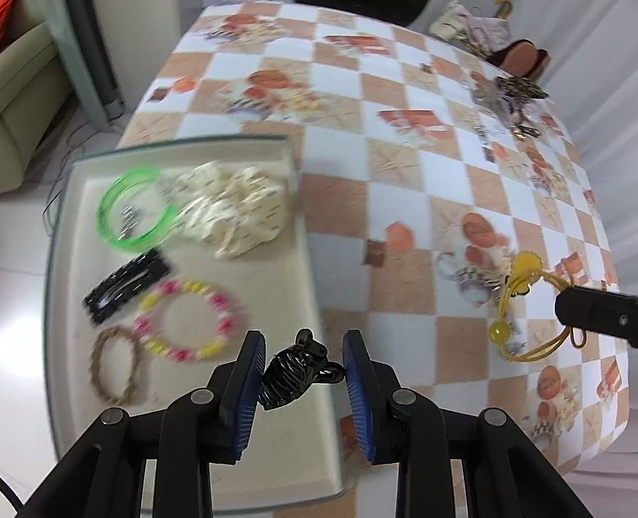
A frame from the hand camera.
Which is nearest the camera out of the spot at pixel (418, 43) and the spot at pixel (391, 356)? -> The spot at pixel (391, 356).
How far back from the lens is the spot at pixel (170, 244)? Answer in inches. Round it. -> Approx. 9 inches.
Tell me which of the spot at pixel (160, 32) and the spot at pixel (262, 291) sits nearer to the lens. -> The spot at pixel (262, 291).
need distance the spot at pixel (262, 291) to the spot at pixel (418, 43)
Answer in inches. Round it. -> Approx. 20 inches.
What is the true 3D distance from the spot at pixel (391, 356) to the spot at pixel (160, 32)? Answer in inches. Round it. -> Approx. 40 inches.
I want to know how far the spot at pixel (513, 330) is from the camera. Answer in inches. Round it. -> Approx. 11 inches.
